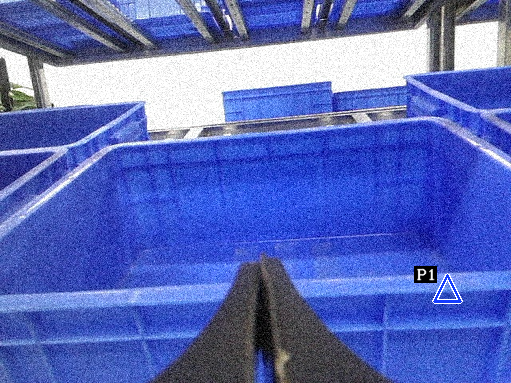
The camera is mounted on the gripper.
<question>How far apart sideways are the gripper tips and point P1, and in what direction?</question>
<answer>right by 9.6 cm</answer>
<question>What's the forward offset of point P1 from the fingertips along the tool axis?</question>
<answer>7.4 cm</answer>
